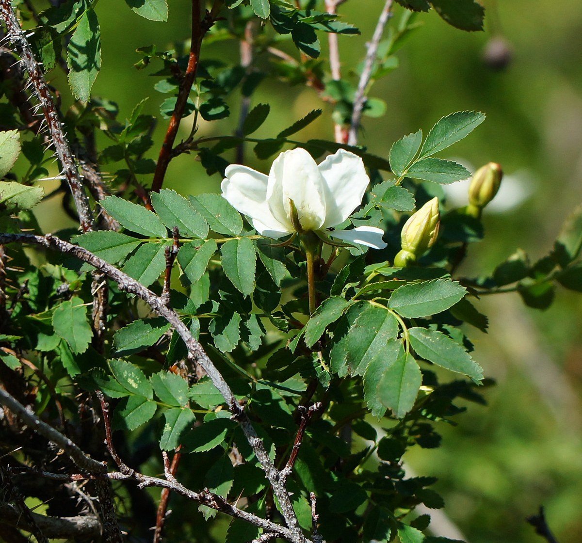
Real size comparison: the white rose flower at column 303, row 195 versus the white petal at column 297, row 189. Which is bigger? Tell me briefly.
Looks like the white rose flower.
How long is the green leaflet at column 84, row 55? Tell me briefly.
0.9 inches, roughly.
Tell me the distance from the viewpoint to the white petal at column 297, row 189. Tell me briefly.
About 7.7 inches from the camera.
